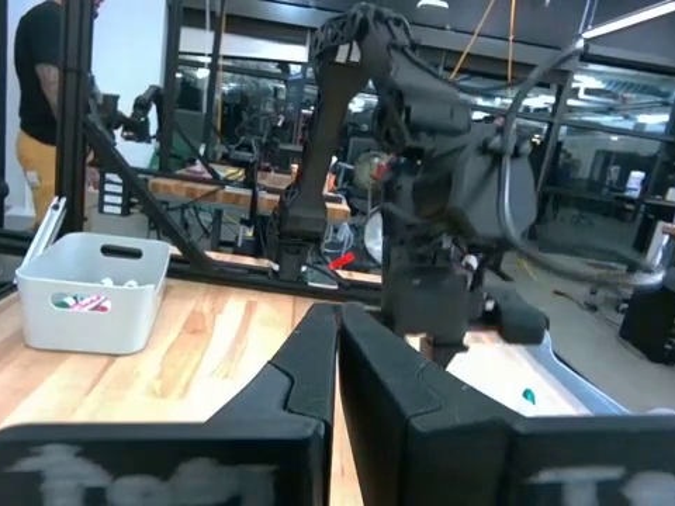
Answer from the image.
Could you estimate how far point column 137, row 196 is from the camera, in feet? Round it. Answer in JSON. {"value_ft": 2}
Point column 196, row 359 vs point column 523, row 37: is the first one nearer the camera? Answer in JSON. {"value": true}
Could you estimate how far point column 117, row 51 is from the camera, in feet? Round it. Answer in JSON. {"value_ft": 12}
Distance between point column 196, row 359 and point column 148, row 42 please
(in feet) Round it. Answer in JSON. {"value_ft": 12}
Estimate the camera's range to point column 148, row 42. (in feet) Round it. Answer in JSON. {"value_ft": 12}
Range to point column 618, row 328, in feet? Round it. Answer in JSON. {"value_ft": 12}
